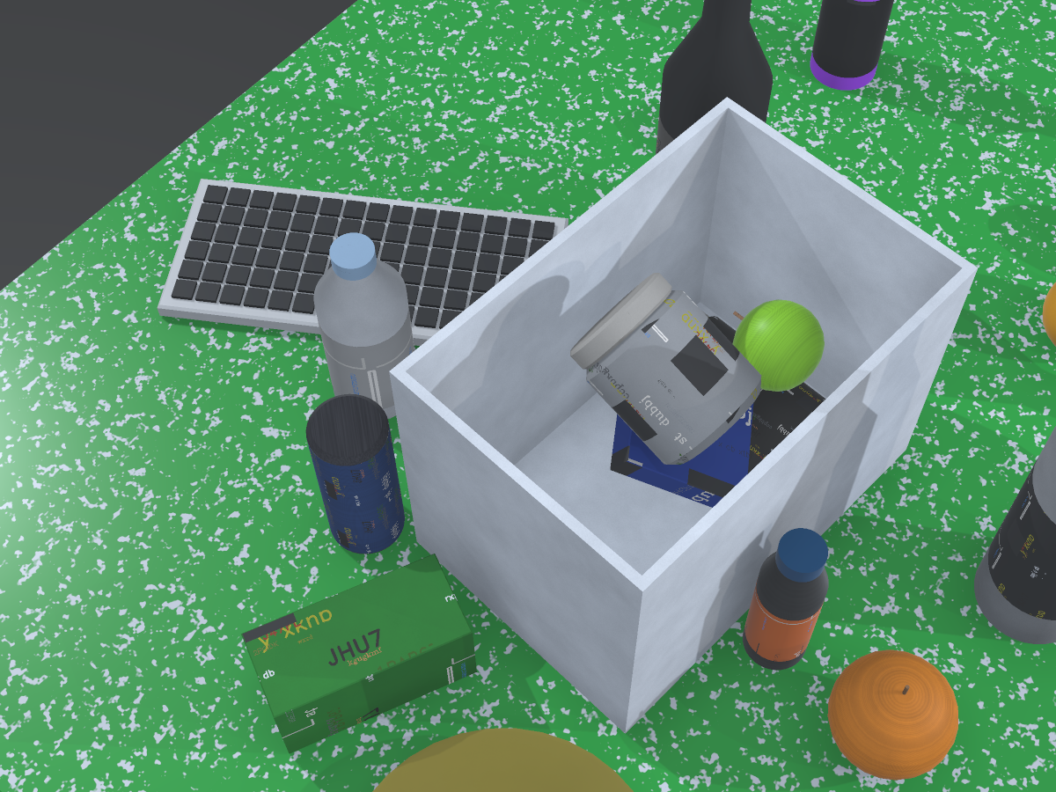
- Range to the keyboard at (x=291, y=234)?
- 119.9 centimetres.
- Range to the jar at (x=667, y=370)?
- 90.1 centimetres.
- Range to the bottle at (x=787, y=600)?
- 93.4 centimetres.
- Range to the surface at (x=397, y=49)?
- 132.7 centimetres.
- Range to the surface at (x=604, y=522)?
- 107.6 centimetres.
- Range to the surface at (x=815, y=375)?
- 112.1 centimetres.
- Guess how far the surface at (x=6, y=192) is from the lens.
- 227.0 centimetres.
